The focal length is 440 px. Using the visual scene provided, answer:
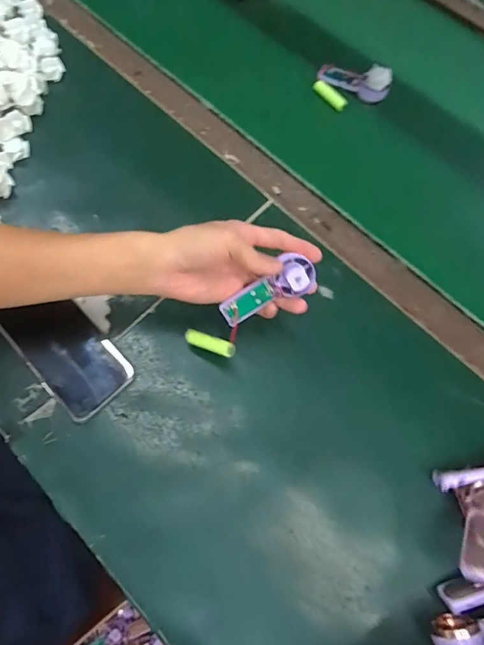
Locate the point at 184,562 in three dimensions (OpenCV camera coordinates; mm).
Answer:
(-59, 220, 417)

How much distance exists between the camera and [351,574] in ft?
1.446

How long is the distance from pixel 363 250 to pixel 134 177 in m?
0.295

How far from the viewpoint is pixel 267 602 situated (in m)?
0.420

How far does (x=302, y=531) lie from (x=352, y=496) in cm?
6.0

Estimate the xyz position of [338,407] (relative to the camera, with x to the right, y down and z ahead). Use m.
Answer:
(0.090, 0.083, 0.466)

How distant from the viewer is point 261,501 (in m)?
0.445

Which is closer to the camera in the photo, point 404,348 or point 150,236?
point 150,236

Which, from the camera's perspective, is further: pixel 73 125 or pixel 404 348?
pixel 73 125

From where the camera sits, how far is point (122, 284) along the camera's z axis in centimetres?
37.9

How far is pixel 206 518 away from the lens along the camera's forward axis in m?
0.433

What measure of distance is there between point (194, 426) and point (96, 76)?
479mm

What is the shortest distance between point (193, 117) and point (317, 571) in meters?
0.535

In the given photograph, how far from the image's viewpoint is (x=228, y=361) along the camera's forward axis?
0.480m

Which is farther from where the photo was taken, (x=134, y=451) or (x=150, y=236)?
(x=134, y=451)

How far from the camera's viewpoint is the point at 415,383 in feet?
1.516

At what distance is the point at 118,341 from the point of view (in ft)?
1.521

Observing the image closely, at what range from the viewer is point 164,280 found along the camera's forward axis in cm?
38.1

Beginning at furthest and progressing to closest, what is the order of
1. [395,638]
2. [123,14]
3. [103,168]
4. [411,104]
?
[123,14], [411,104], [103,168], [395,638]

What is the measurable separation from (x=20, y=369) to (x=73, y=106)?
356 millimetres

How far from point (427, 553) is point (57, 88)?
26.66 inches

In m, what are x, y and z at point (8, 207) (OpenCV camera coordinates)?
(-0.283, -0.137, 0.487)

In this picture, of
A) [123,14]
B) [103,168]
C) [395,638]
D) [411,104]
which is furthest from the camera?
[123,14]
